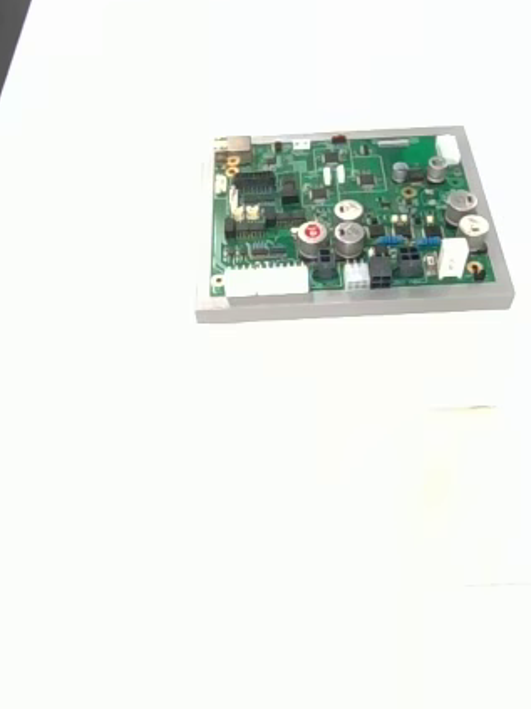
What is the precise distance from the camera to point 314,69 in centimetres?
77.1

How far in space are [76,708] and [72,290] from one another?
0.344 m

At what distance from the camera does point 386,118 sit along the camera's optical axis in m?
0.710

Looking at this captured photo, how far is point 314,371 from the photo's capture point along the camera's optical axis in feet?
1.560

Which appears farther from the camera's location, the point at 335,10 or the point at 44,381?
the point at 335,10

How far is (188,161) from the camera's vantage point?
0.691 m

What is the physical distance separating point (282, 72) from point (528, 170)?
0.303 meters

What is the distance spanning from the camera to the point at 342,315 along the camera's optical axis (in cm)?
41.6

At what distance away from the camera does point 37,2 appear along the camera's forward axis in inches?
35.13

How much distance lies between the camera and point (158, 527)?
1.540 feet

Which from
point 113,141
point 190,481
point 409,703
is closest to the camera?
point 409,703

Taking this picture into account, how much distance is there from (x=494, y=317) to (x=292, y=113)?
15.92 inches

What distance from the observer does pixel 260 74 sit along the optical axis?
2.525 feet

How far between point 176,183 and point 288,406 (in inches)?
11.24

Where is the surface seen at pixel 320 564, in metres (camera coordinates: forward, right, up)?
(0.447, 0.038, -0.144)

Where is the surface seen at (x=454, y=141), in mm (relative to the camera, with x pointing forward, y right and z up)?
(483, 139, 157)

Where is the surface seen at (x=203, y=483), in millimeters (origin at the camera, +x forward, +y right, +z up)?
(486, -46, -96)

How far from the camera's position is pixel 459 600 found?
42.7cm

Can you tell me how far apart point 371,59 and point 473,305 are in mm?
488

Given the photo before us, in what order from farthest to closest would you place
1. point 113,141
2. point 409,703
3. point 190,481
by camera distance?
point 113,141 → point 190,481 → point 409,703

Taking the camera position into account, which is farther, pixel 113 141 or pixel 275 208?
pixel 113 141

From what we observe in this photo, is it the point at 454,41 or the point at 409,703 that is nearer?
the point at 409,703

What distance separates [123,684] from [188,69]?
661mm
